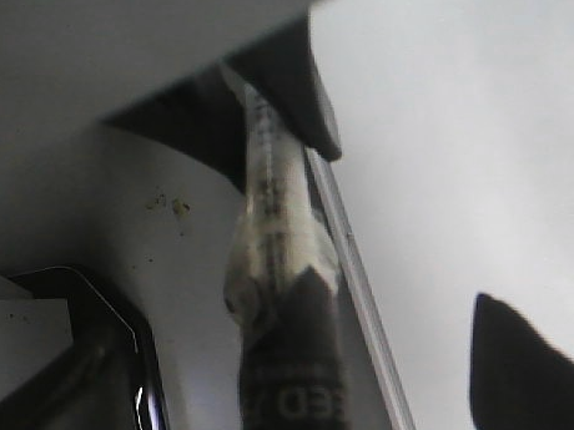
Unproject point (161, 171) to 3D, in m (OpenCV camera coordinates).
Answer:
(-0.232, -0.081, 1.135)

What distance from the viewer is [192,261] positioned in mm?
1090

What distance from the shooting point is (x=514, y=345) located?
0.323ft

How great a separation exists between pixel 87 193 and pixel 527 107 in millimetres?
916

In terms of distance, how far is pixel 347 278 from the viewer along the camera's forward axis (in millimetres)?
424

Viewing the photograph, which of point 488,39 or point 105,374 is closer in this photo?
point 105,374

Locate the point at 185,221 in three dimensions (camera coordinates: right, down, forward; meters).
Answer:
(-0.184, 0.011, 1.110)

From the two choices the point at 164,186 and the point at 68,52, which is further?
the point at 164,186

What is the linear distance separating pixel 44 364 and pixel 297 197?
699mm

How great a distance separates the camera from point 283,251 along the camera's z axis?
0.435ft

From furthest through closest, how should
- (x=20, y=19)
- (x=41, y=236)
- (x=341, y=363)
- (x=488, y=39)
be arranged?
(x=41, y=236), (x=488, y=39), (x=341, y=363), (x=20, y=19)

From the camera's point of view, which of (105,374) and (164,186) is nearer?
(105,374)

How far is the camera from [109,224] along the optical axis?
3.580ft

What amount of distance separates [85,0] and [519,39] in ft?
0.954

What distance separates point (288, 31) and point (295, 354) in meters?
0.063

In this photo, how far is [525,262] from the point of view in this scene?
12.99 inches

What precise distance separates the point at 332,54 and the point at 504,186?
16.1 cm

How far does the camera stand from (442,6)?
1.194 feet

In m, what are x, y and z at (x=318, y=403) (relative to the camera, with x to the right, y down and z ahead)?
(0.006, 0.034, 0.111)

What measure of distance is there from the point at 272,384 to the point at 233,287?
0.093ft

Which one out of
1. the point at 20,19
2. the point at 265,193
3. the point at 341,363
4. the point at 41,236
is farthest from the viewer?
the point at 41,236

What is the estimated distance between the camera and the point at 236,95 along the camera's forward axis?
170 millimetres

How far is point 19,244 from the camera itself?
3.467ft
